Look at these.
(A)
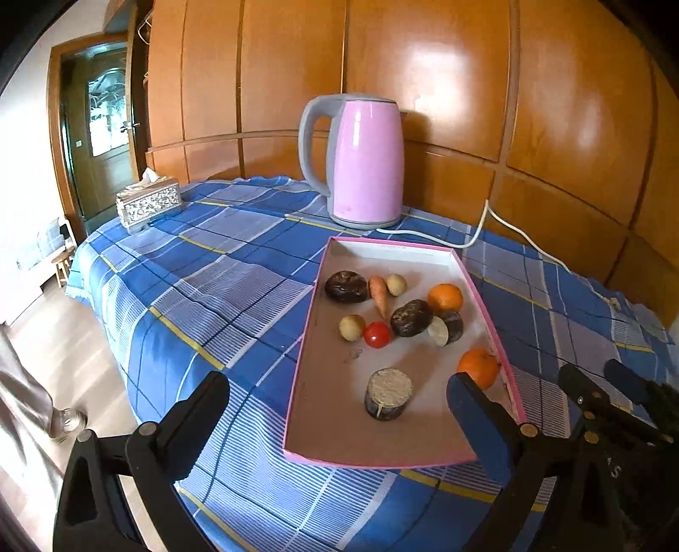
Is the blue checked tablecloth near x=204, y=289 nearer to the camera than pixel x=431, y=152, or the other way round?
The blue checked tablecloth near x=204, y=289
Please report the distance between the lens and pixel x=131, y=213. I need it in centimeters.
45.9 centimeters
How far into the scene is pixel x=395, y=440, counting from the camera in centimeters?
17.8 centimeters
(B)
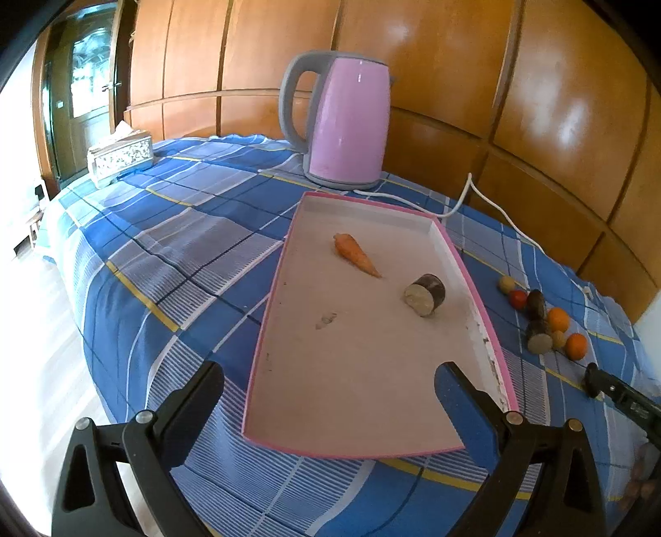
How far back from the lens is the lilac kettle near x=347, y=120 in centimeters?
33.8 centimeters
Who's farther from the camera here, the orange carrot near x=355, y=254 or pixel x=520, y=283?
Pixel x=520, y=283
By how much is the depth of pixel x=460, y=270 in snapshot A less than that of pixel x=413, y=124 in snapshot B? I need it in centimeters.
12.3 centimeters
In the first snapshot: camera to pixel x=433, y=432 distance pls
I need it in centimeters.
18.2 centimeters
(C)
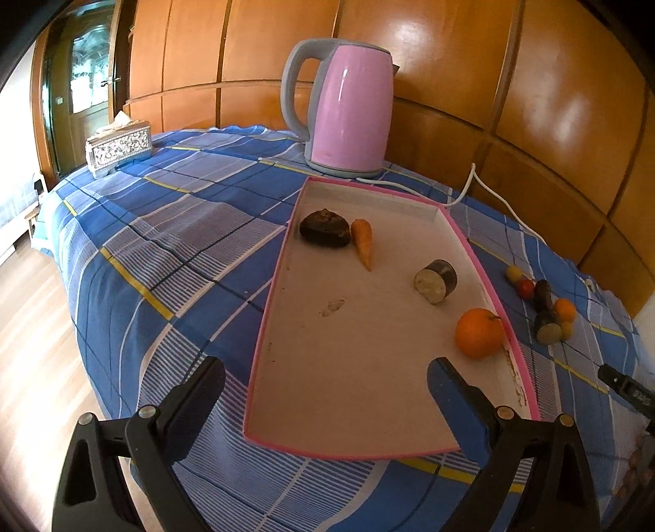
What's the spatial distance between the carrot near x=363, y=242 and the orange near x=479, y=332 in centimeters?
13.5 centimeters
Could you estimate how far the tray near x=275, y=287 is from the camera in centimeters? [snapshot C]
17.2 centimeters
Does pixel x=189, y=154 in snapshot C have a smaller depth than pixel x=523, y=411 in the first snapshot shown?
No
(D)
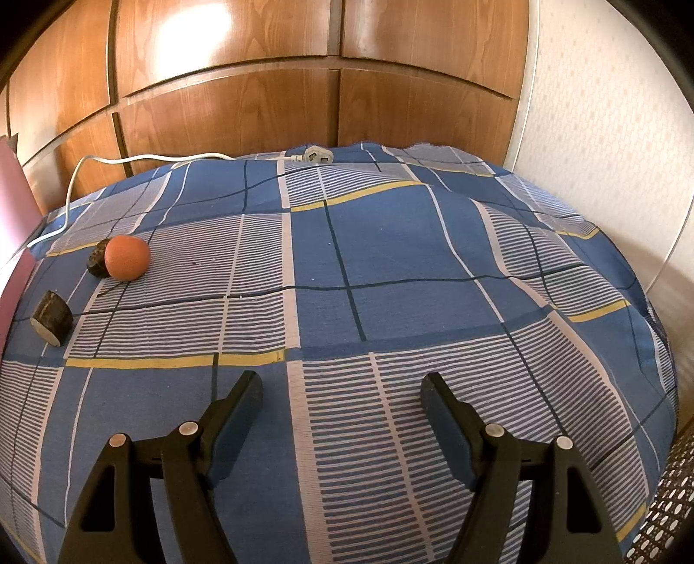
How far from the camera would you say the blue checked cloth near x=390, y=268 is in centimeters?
18.3 centimeters
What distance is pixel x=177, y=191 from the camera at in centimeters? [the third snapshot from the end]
36.9 centimeters
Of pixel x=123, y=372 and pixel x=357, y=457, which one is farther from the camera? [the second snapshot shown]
Pixel x=123, y=372
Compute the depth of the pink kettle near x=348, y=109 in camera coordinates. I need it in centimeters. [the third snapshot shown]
32.0 centimeters
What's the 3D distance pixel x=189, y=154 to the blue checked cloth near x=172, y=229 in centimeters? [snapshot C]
34.0 centimeters
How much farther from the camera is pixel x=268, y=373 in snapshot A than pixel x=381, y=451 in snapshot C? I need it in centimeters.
10.2 centimeters
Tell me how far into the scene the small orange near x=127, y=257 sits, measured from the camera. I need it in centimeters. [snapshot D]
14.9 centimeters
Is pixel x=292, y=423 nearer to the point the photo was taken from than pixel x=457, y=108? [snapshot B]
Yes
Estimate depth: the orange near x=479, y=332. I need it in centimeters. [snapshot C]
15.6 centimeters
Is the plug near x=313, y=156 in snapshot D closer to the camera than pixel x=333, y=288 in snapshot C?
No
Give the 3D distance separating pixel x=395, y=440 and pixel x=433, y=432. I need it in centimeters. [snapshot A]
3.3 centimeters
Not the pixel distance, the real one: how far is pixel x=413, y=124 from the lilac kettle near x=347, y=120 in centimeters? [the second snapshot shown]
21.5 centimeters
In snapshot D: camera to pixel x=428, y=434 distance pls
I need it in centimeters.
10.4 centimeters
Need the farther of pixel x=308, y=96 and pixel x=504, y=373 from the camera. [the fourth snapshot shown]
Pixel x=308, y=96
